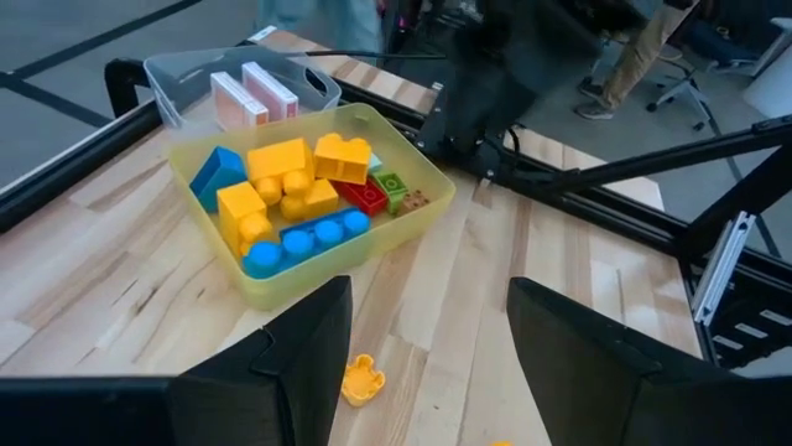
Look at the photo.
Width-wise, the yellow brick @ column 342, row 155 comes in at 62 mm.
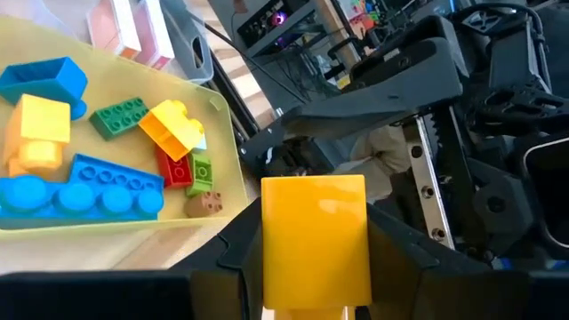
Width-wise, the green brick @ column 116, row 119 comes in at 33 mm.
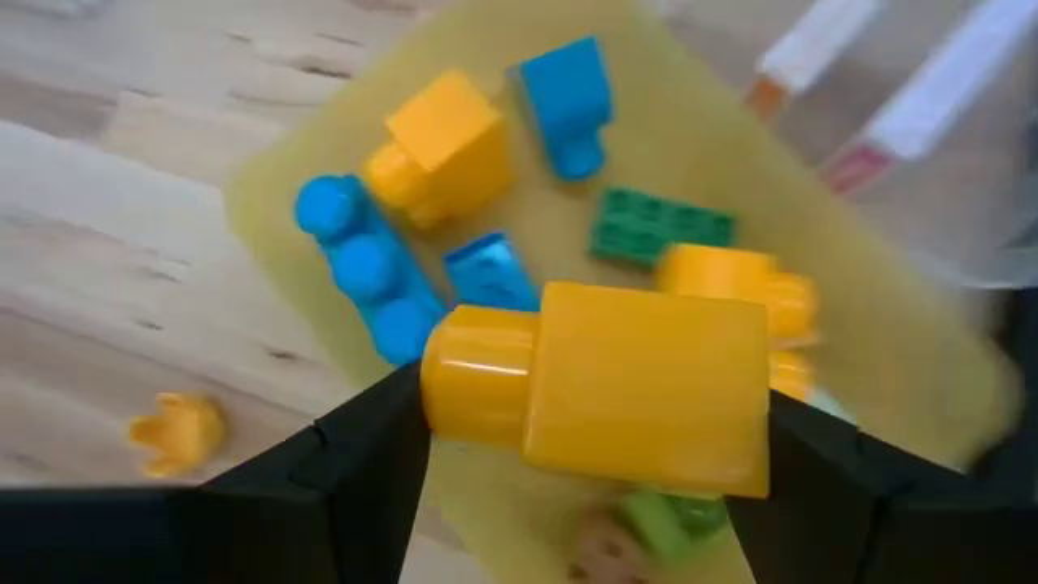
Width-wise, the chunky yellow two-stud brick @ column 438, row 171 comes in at 61 mm.
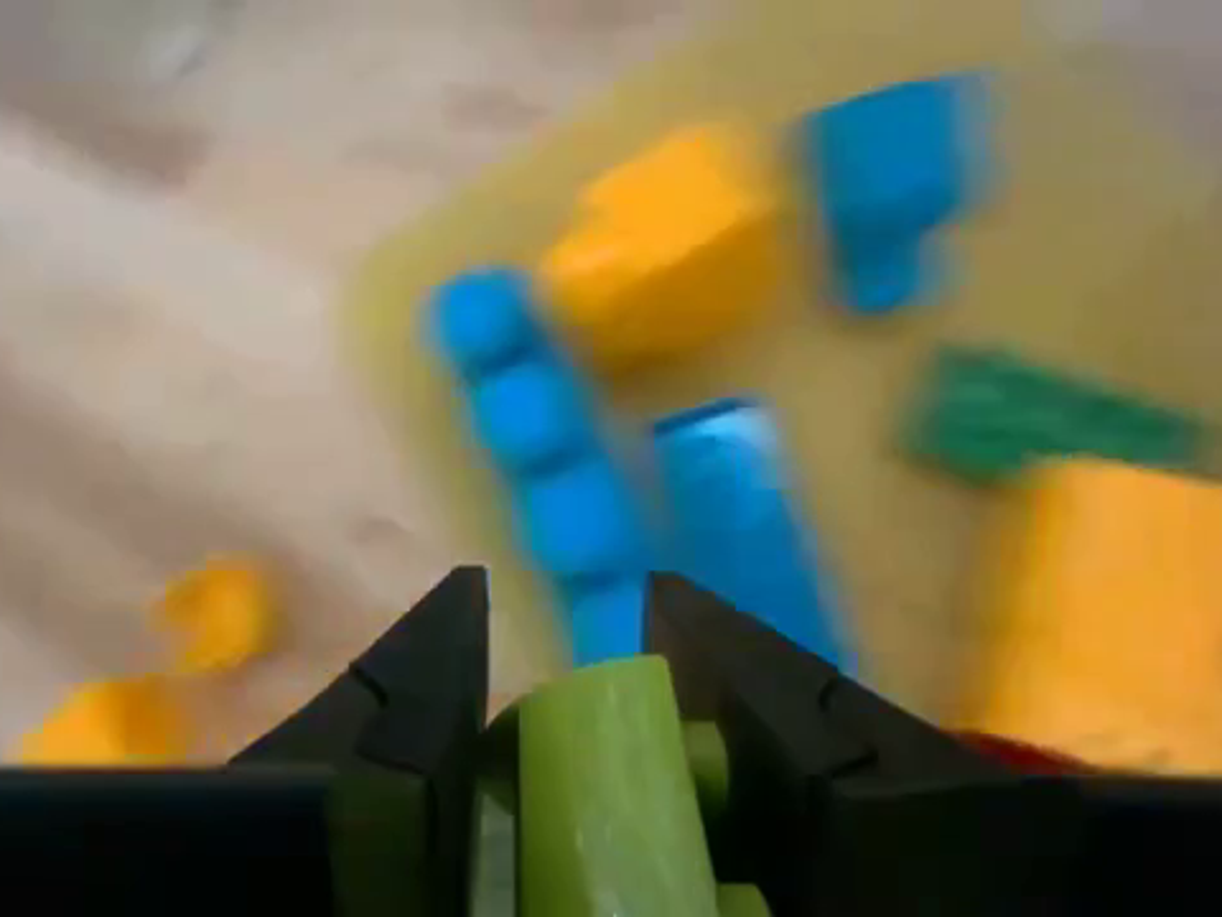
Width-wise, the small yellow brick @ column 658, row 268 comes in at 61 mm.
